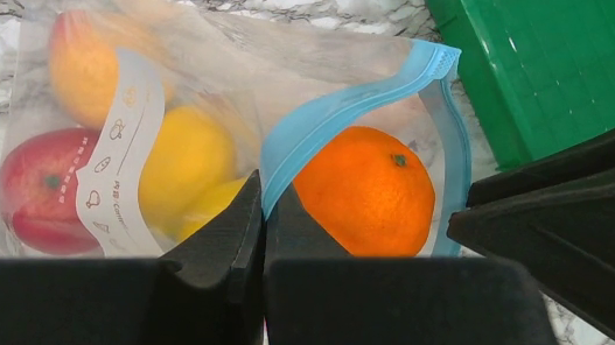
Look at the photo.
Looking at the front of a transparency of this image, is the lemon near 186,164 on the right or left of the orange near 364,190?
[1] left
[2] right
[1] left
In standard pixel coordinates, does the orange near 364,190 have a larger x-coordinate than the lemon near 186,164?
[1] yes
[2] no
[1] yes
